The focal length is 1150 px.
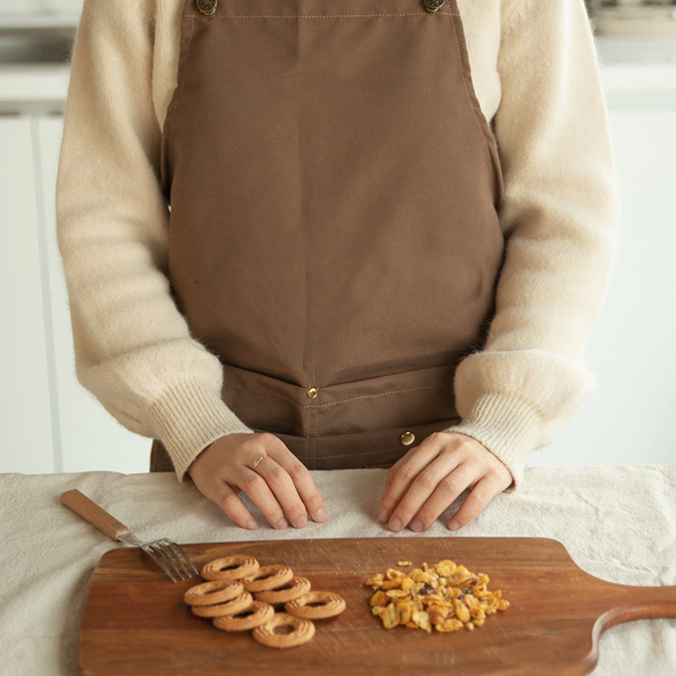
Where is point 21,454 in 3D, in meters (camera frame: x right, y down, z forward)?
(-0.60, 0.22, 2.21)

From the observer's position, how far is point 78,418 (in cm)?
219

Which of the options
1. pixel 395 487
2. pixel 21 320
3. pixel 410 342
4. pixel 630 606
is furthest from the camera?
pixel 21 320

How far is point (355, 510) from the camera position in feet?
3.25

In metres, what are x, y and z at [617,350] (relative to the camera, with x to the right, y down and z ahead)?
(0.52, 0.02, 2.15)

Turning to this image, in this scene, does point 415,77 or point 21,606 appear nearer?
point 21,606

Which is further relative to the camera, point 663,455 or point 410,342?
point 663,455

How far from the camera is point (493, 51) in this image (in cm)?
111

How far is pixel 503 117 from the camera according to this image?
1.15 m

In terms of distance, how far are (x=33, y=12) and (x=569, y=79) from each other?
1.62 metres

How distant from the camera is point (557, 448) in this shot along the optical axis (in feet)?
7.30

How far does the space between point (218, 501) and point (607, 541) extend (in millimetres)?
323

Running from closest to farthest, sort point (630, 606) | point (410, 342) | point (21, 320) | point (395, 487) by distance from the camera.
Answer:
point (630, 606) < point (395, 487) < point (410, 342) < point (21, 320)

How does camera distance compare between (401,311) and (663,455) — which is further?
(663,455)

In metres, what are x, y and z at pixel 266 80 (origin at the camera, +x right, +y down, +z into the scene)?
(-0.07, -0.24, 1.08)

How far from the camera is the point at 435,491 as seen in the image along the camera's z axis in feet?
3.18

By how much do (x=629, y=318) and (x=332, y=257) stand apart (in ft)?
3.80

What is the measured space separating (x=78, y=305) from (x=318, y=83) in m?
0.33

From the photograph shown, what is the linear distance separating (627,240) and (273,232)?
114 cm

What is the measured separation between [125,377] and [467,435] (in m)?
0.33

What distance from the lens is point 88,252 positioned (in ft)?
3.78

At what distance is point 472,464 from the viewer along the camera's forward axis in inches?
39.2

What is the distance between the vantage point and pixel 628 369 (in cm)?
216
